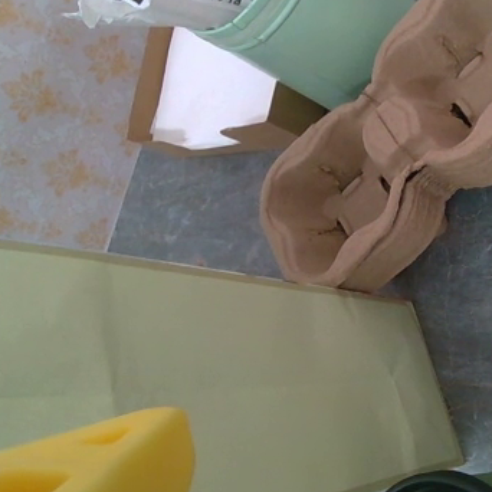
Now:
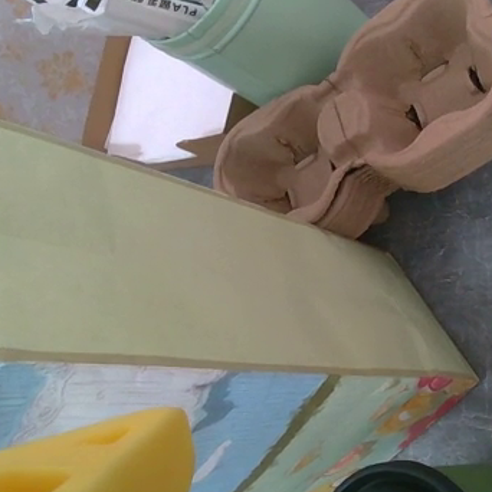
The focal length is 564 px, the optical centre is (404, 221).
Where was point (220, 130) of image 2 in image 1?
[264, 118]
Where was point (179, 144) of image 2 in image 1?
[223, 131]
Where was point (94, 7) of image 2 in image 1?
[139, 1]
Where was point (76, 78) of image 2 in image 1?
[123, 61]
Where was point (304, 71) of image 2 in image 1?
[349, 59]
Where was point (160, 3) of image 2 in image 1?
out of view
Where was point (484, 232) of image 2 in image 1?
out of view
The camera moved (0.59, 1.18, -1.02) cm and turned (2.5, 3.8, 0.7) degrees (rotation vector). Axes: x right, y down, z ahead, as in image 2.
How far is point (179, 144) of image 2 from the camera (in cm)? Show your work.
Same point in image 1: (223, 131)
Lens distortion: small
Corrected for the turn = (223, 131) rotated by (-2.5, -3.8, -0.7) degrees = (181, 157)
Shift in y = 157 - 144 = 13 px
Pixels from centre = 157 - 221 = -64 px
Depth = (focal length * move down - pixels from centre * move ahead) / shift = (564 * 1.18 - (-64) * (-1.02)) / 13 = (665.52 - 65.28) / 13 = 600.24 / 13 = 46.2 cm
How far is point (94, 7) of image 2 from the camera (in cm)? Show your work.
Same point in image 1: (139, 1)
Lens distortion: small
Corrected for the turn = (139, 1) rotated by (-2.5, -3.8, -0.7) degrees = (94, 25)
Shift in y = 25 - 7 = 18 px
Pixels from centre = 25 - 221 = -196 px
Depth = (focal length * move down - pixels from centre * move ahead) / shift = (564 * 1.18 - (-196) * (-1.02)) / 18 = (665.52 - 199.92) / 18 = 465.6 / 18 = 25.9 cm
